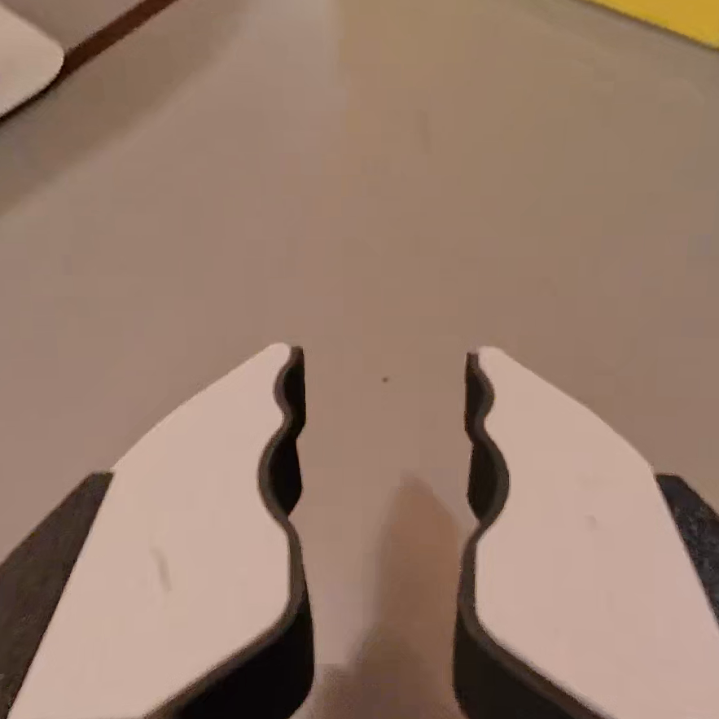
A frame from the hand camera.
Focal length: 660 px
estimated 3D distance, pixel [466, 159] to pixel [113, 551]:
0.22 meters.
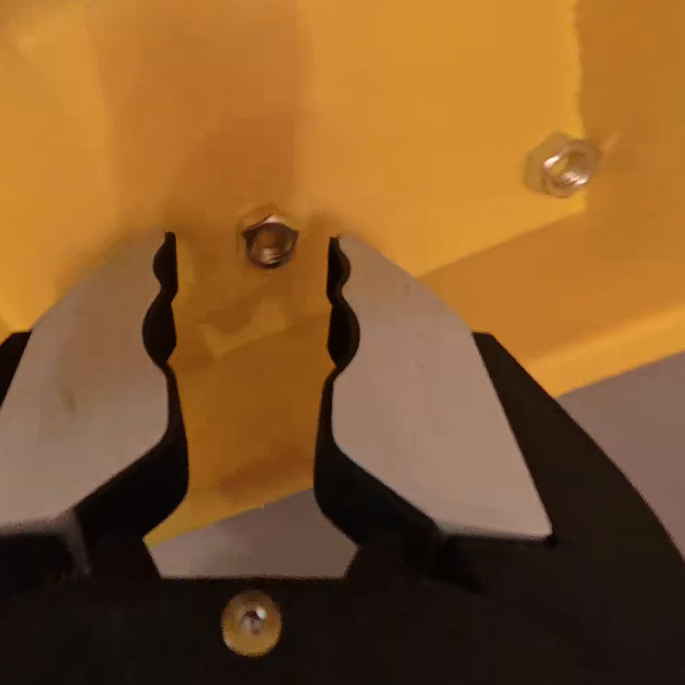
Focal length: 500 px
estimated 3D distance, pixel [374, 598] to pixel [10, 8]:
0.13 meters.
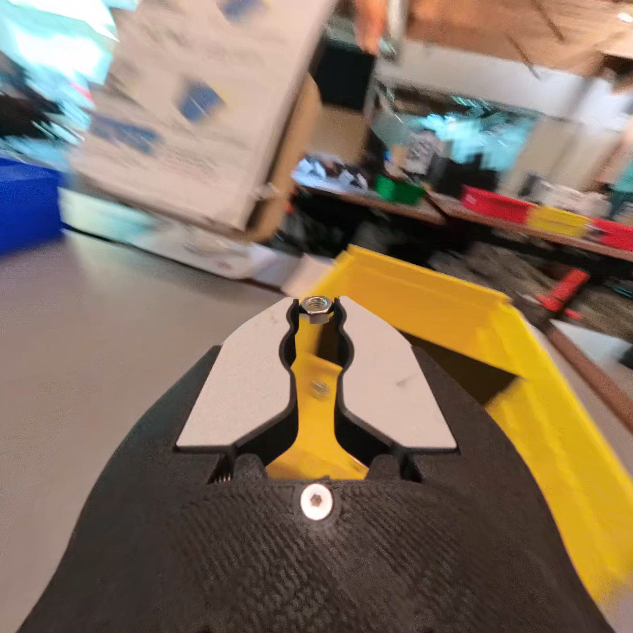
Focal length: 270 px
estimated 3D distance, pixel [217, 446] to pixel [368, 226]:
2.13 meters.
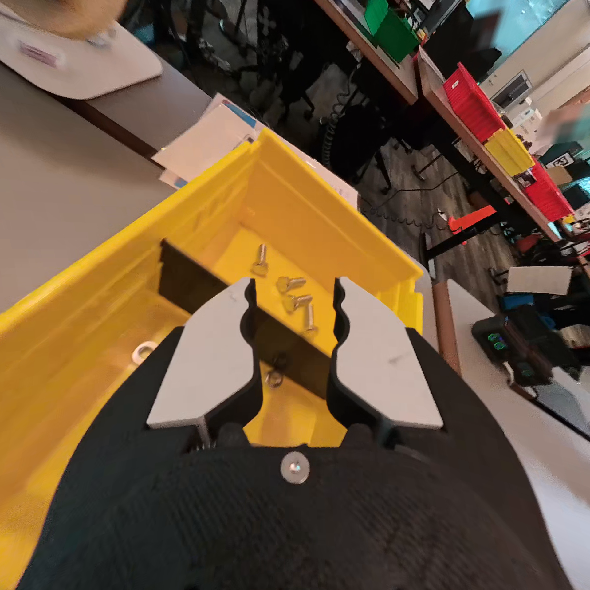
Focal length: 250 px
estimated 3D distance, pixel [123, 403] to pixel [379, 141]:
1.97 meters.
